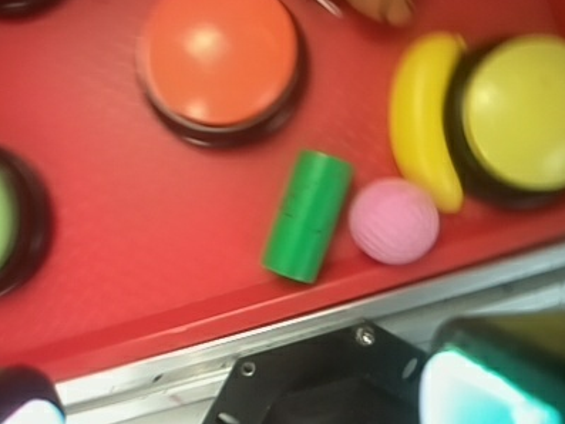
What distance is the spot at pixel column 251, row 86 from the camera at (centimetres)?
22.3 centimetres
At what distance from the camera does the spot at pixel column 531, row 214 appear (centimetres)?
24.7 centimetres
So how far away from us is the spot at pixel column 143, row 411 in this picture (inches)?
9.5 inches
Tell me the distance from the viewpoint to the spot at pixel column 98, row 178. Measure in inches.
9.8 inches
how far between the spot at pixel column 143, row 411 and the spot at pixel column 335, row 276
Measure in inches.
4.9 inches
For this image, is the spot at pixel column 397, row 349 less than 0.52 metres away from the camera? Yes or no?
yes
